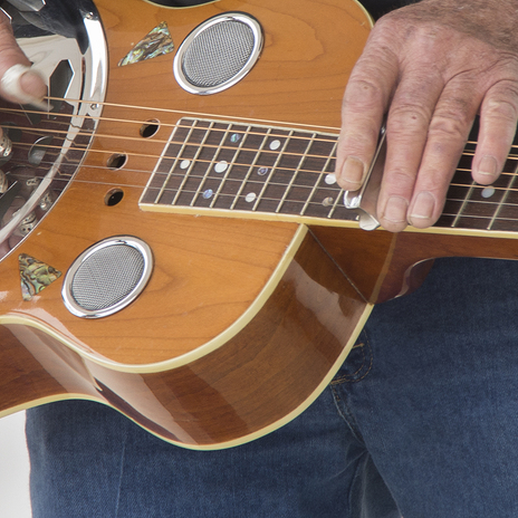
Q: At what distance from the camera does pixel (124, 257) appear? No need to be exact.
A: About 0.68 m.
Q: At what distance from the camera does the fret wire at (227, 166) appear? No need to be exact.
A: About 0.67 m.
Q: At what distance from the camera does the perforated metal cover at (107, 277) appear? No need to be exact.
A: About 0.67 m.
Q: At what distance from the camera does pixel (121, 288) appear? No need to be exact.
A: About 0.67 m.
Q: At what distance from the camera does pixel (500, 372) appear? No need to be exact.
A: About 0.73 m.
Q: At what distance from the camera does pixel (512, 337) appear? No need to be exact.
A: About 0.73 m.
